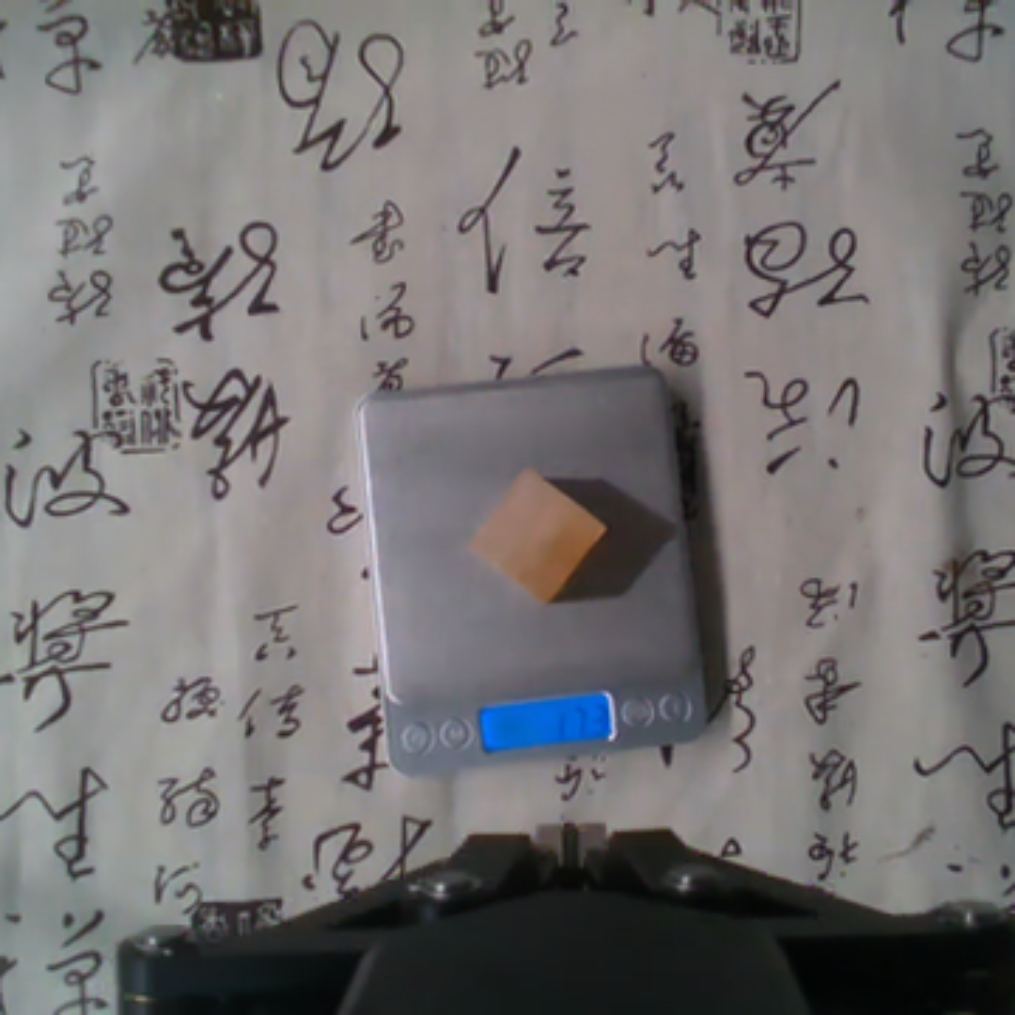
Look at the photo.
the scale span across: 0.106m.
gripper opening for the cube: 0.032m.
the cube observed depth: 0.382m.
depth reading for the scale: 0.414m.
